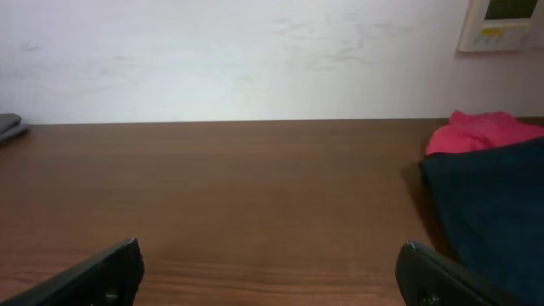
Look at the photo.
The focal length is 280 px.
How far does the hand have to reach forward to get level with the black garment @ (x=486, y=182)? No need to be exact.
25 centimetres.
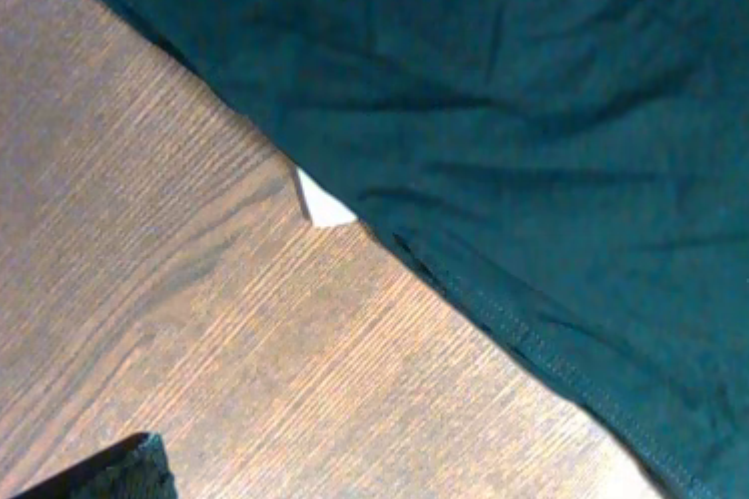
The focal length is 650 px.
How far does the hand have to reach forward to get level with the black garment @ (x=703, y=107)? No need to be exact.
23 centimetres.
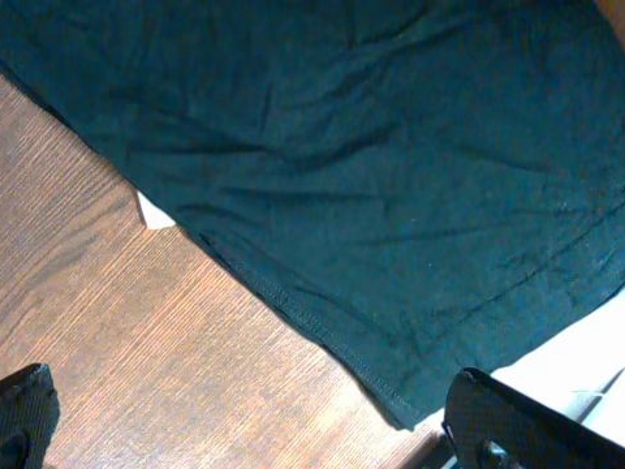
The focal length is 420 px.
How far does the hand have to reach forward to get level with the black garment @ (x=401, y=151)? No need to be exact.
23 centimetres.
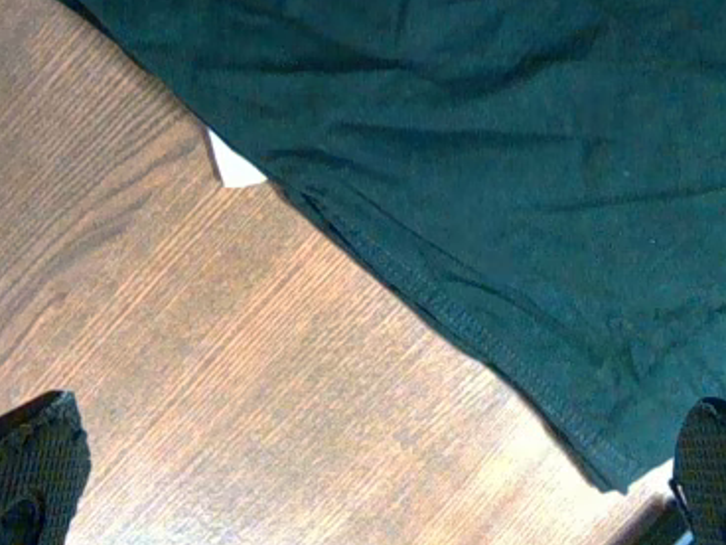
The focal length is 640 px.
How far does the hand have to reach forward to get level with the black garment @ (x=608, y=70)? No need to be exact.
23 centimetres.
